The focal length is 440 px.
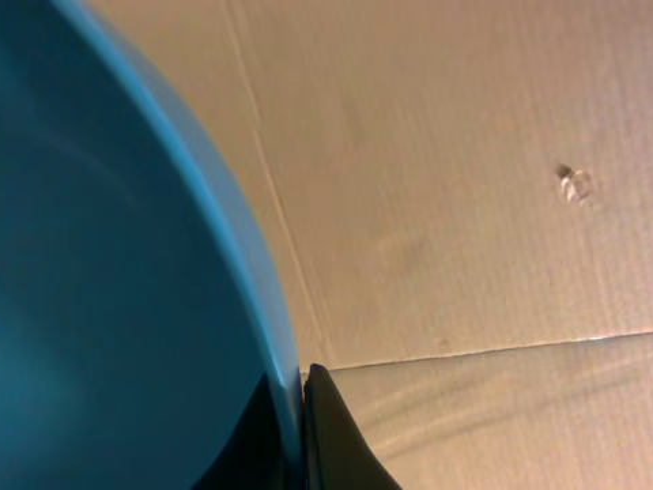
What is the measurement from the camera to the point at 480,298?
33.8 centimetres

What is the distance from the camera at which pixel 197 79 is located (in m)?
0.339

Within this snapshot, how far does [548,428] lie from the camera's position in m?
0.351

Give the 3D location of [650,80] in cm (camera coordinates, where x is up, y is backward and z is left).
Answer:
(9.8, -28.0, -19.2)

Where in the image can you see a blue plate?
[18, 245]

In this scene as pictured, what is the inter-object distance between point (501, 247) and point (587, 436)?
0.158 metres

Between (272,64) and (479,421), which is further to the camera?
(479,421)

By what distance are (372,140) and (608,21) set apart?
0.154 meters

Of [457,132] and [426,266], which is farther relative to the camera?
[426,266]

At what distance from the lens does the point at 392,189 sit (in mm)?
332

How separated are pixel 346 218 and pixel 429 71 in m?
0.118

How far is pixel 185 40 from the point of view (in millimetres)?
333

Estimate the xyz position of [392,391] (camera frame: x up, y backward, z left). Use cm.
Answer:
(-12.2, -37.6, -5.4)

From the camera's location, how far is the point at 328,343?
14.87 inches

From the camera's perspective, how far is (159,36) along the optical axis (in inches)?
13.24

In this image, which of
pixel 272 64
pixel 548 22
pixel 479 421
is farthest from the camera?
pixel 479 421

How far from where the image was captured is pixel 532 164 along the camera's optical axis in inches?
12.06

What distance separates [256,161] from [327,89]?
0.077 metres
